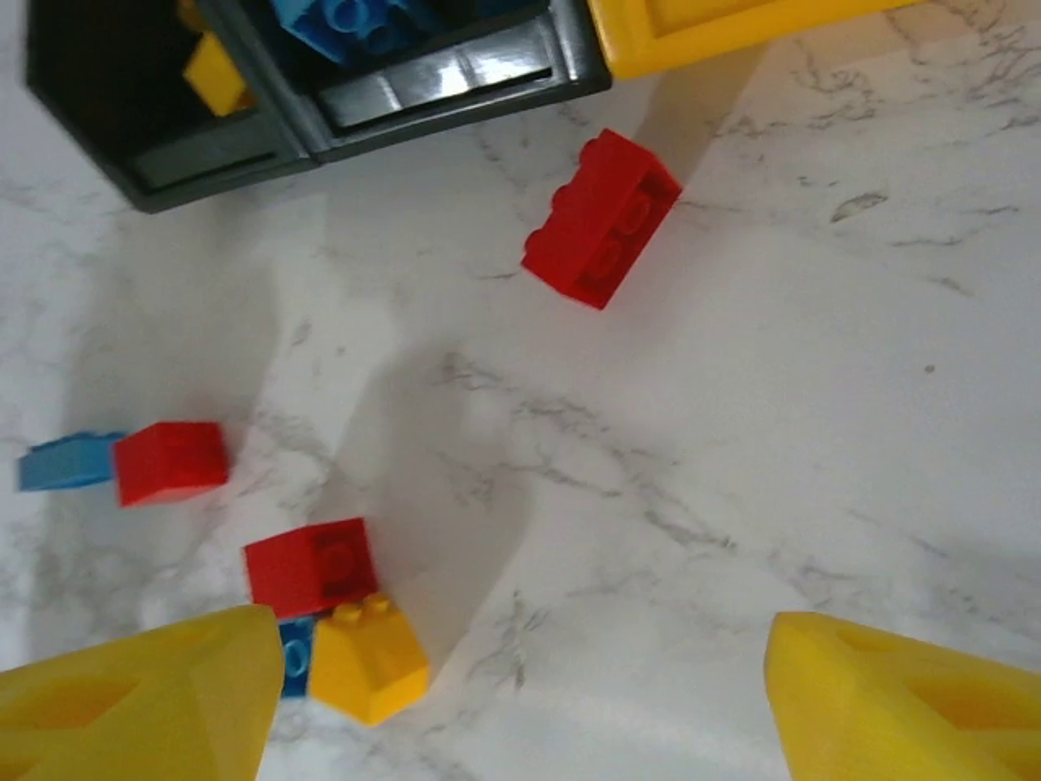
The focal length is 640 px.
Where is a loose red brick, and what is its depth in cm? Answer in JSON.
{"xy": [602, 217], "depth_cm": 18.7}
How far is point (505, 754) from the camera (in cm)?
23.0
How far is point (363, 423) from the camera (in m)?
0.270
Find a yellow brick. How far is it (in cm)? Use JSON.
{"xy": [370, 659], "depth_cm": 22.8}
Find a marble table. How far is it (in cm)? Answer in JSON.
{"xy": [732, 407], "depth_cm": 19.7}
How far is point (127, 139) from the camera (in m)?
0.293
